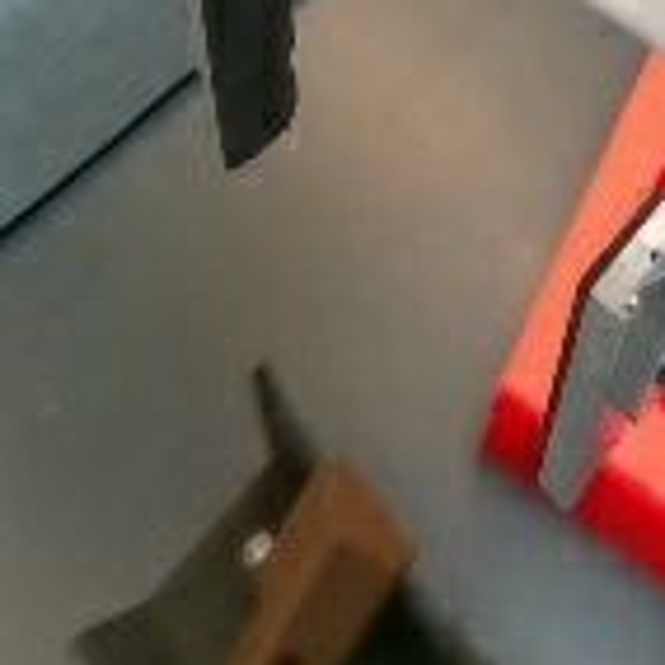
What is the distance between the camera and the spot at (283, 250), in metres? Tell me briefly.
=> The range from the camera to the spot at (283, 250) is 0.385 metres.
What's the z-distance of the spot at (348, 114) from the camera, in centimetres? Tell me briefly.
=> From the lens, the spot at (348, 114) is about 41.6 centimetres away.
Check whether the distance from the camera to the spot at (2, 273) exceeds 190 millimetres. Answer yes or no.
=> yes
